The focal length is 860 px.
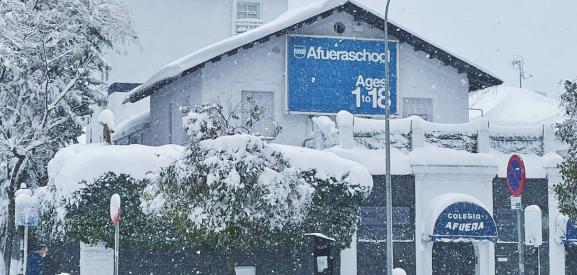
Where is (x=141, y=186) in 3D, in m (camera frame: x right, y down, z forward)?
(-3.61, 1.21, 21.13)

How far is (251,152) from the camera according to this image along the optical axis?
18.2m

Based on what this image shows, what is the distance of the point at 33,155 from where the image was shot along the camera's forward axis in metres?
28.5

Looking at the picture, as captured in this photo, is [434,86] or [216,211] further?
[434,86]

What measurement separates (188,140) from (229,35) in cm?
1359

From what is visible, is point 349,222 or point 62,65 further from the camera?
point 62,65

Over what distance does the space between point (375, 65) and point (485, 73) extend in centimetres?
397

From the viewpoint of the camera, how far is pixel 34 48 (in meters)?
27.5

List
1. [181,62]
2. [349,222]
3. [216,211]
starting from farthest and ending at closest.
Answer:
[181,62]
[349,222]
[216,211]

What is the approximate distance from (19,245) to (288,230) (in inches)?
521

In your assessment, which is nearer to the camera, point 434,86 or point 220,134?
point 220,134

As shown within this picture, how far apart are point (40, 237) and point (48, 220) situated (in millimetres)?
1851

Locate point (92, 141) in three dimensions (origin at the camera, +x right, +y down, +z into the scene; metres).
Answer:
(-9.00, 0.18, 39.44)

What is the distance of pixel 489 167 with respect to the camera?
2514cm

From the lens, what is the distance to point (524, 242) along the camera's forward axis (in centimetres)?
2464

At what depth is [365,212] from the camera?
79.7ft

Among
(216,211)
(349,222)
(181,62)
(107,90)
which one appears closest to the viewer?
(216,211)

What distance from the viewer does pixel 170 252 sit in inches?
865

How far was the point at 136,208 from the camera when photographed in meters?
21.1

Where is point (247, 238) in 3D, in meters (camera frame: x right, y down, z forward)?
(-0.90, 2.17, 18.57)

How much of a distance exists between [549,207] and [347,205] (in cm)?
695

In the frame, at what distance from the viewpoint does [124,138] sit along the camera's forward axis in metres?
36.3

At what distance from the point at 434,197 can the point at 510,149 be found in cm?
332
